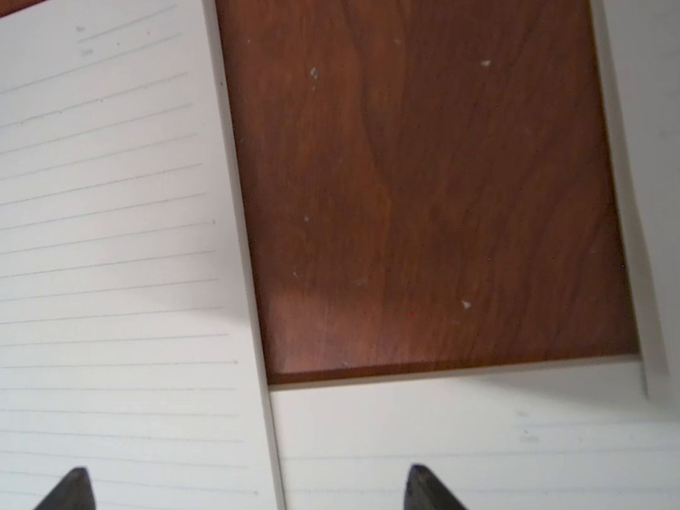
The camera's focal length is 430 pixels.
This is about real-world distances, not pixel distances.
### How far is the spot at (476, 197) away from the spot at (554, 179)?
18 mm

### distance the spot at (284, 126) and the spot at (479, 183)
54 mm

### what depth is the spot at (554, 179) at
118 mm

